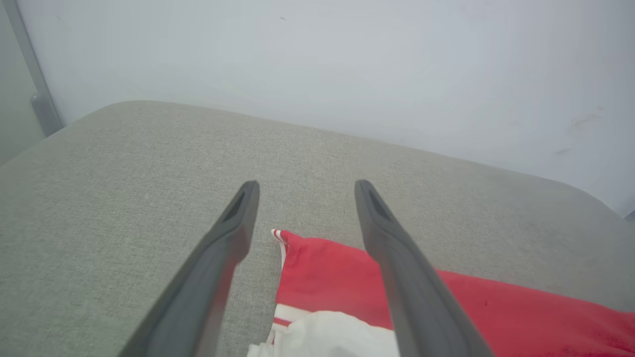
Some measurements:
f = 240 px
i need the depth for the garment near (317, 263)
Roughly is fine. Tell me briefly.
Answer: I'd estimate 8 inches.
Give the depth of pixel (260, 68) relative to the camera. Roughly is fine. Tell me briefly.
Answer: It's 23 inches away.
Not the pixel distance, the real one: how far is pixel (78, 80) from pixel (260, 68)? Roughly is fine. Tell me briefly.
Answer: About 20 inches, straight-line.
i need the depth for pixel (251, 14)
Roughly is fine. Tell me briefly.
Answer: Roughly 21 inches from the viewpoint.
What's the length of the vector from pixel (251, 14) to the garment near (317, 263)? Roughly is fine. Tell me briefly.
Answer: They're about 21 inches apart.
How much distance separates the camera from pixel (535, 56)? Roughly is fine. Tell me briefly.
Answer: Depth: 22 inches.
